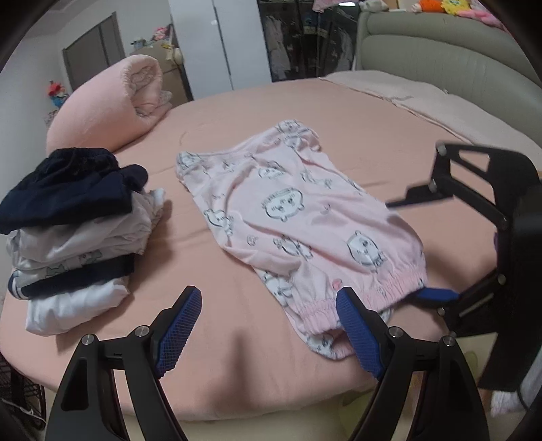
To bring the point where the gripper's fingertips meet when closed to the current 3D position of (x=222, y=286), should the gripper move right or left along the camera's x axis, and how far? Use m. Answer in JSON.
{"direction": "left", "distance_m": 0.044}

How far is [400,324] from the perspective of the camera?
0.137 meters

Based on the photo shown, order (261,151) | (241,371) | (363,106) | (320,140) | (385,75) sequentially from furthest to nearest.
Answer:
(385,75)
(363,106)
(320,140)
(261,151)
(241,371)

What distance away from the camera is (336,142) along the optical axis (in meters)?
0.364

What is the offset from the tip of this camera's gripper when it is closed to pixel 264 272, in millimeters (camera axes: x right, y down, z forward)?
(-4, 1, 57)

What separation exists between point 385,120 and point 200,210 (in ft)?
1.713

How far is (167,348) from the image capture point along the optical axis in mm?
70

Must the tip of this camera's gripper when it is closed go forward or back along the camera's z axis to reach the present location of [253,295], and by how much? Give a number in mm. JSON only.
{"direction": "forward", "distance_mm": 50}

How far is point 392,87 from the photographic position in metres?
0.621

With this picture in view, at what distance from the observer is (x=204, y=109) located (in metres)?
0.782

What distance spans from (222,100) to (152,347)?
1.080 m

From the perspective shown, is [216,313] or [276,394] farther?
[216,313]

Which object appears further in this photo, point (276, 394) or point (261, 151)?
point (261, 151)

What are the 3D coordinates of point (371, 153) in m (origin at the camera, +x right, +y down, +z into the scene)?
(0.182, -0.141, 0.323)

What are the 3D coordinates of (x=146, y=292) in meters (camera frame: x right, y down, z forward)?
(-0.134, 0.065, 0.197)

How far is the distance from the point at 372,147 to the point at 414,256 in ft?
0.904

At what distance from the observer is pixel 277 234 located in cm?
19.6

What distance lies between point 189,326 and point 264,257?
0.320 feet

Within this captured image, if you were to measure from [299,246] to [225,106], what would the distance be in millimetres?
794

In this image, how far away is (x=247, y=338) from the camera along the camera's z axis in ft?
0.509

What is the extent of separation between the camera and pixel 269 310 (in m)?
0.170

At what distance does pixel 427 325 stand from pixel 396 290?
0.170ft

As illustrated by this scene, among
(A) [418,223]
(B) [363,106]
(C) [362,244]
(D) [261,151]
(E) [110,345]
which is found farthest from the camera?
(B) [363,106]

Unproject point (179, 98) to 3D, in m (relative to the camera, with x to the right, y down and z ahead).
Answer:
(-0.858, -1.290, 1.590)

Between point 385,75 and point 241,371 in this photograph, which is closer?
point 241,371

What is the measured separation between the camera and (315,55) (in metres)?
1.502

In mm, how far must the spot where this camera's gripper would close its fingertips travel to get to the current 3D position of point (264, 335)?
53
